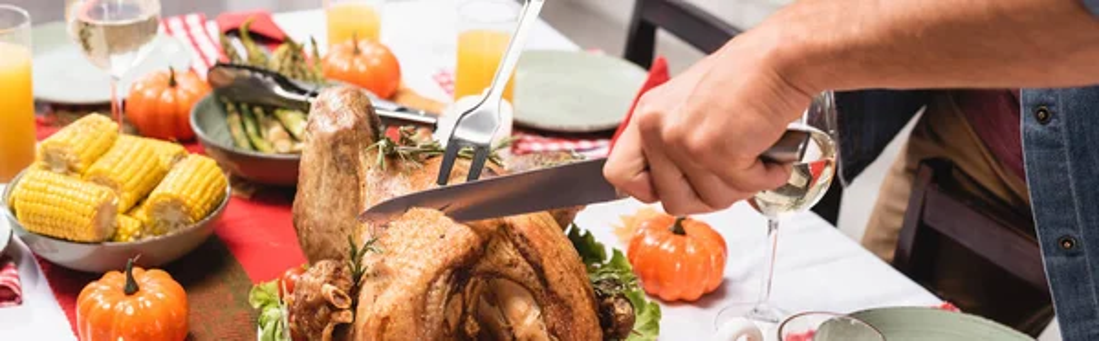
Q: To grasp the corn on the cob at x=65, y=206, what opening width is needed (m)? Answer in JSON.
A: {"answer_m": 0.05}
Q: Need the carving knife's length. Report lengths in m. Answer in JSON.
A: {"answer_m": 0.34}
Q: how far away is the rosemary sprig at x=425, y=149 from the camera in this shot
Report lengths in m. Answer in JSON.
A: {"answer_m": 1.55}
Q: Is the breadth of the rosemary sprig at x=425, y=149 smaller than 0.01 m? Answer in JSON.
A: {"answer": false}
